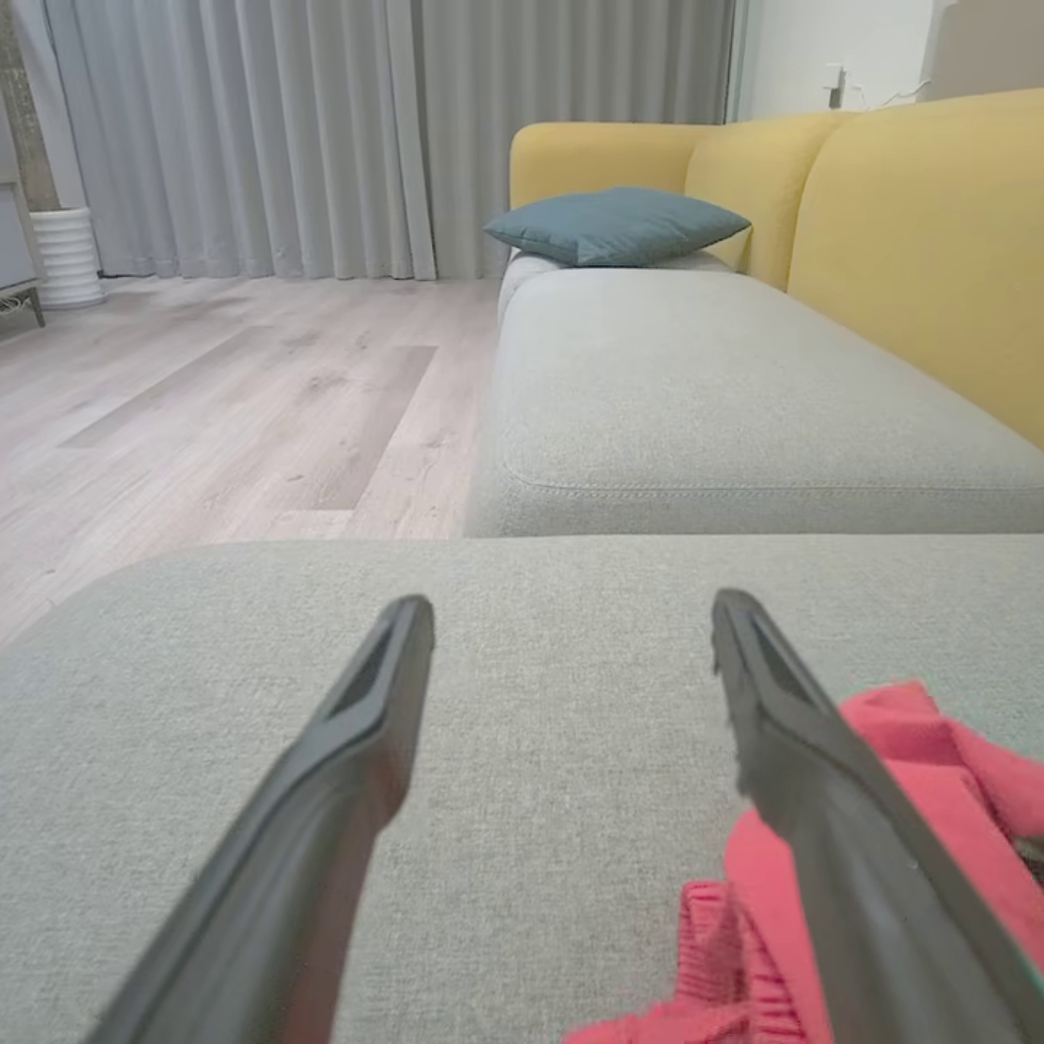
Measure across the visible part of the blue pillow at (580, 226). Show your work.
Actual size ≈ 64.7 cm
Edges: (486, 226), (747, 226)
Apparent size = 747 - 486 = 261 px
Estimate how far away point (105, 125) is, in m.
3.182
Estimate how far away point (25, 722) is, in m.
0.300
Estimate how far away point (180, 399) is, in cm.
182.2
